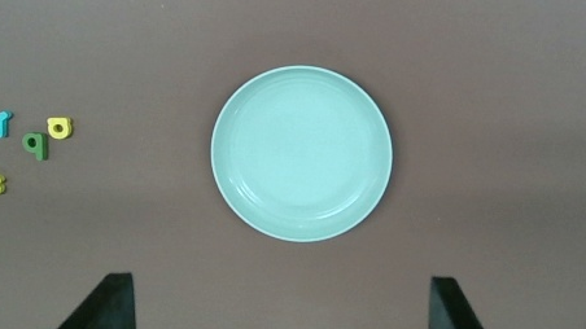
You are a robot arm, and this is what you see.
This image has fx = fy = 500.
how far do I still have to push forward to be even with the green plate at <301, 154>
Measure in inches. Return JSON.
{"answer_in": 15.8}
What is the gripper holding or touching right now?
Nothing
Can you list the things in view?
A plate, several small colored letters, gripper fingers
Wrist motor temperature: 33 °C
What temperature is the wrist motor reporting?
The wrist motor is reporting 33 °C.
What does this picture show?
A pale turquoise plate lies on a plain brownish-grey surface, with a few small colored letter shapes at the left and two dark gripper fingers at the bottom.
